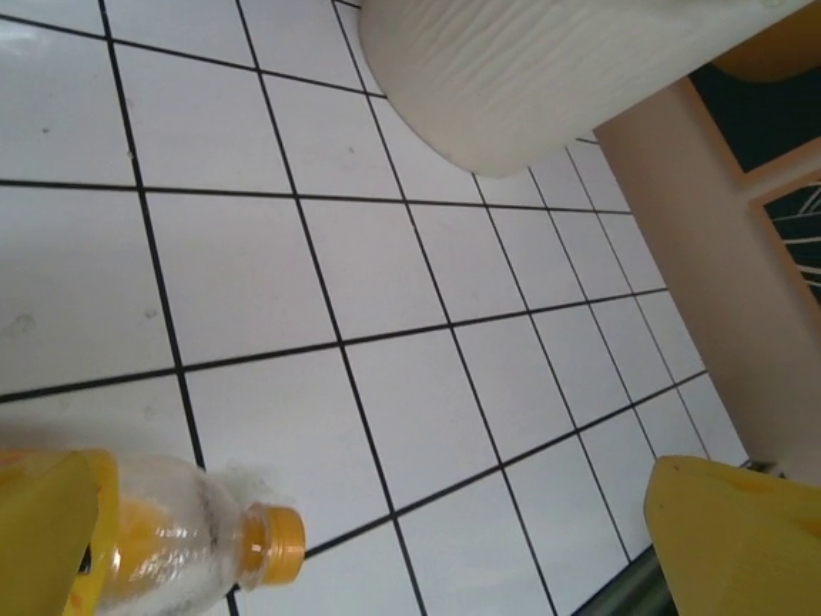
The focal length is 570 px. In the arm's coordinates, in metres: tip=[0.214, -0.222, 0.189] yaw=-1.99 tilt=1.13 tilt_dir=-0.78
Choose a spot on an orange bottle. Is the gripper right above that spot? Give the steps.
Orange bottle: pixel (173, 552)
Spot straight below the gripper: (136, 545)
Gap right in the image ≈ 0.012 m
Gap up in the image ≈ -0.001 m
Image right, in the arm's axes = (cos(yaw), sin(yaw)) = (cos(-1.99), sin(-1.99)) = (-0.407, -0.913)
Image up, in the arm's axes = (-sin(yaw), cos(yaw)) = (0.913, -0.407)
Move = gap right * image right + gap up * image up = 0.012 * (-0.407, -0.913) + (-0.001) * (0.913, -0.407) = (-0.006, -0.011) m
Goal = tip + move = (0.214, -0.222) + (-0.006, -0.011) = (0.208, -0.233) m
Length of the move = sqrt((-0.006)^2 + (-0.011)^2) = 0.013 m
Lined up (within 0.02 m)? 0.013 < 0.02, so yes
